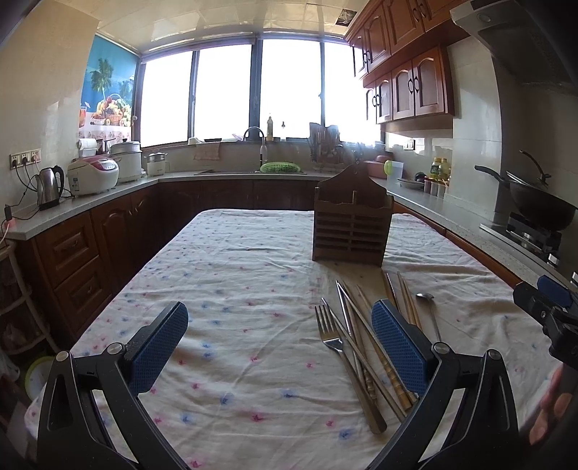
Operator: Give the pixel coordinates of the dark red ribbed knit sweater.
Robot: Not in frame
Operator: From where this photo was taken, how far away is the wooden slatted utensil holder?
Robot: 388 millimeters
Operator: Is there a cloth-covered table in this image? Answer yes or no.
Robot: Yes
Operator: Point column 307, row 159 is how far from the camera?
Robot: 1875 millimeters
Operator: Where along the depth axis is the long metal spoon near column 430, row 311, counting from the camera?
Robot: 264 millimeters
